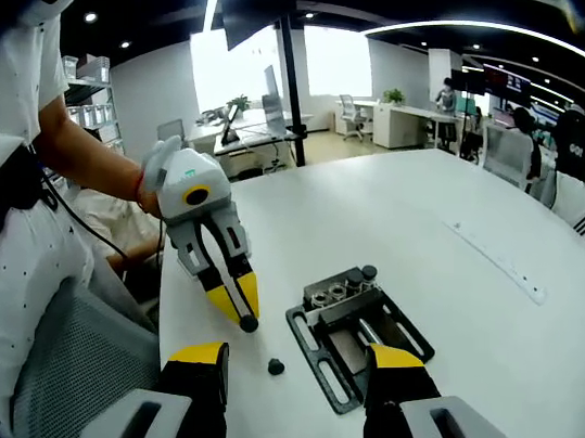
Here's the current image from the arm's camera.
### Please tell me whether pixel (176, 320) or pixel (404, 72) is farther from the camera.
Pixel (404, 72)

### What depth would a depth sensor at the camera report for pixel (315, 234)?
0.44 metres

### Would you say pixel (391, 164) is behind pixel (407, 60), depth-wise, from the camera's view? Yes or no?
No

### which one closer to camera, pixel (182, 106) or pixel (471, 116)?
Pixel (471, 116)

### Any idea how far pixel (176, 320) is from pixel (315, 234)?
0.29 metres

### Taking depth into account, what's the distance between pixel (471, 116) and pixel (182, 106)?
4.93 metres

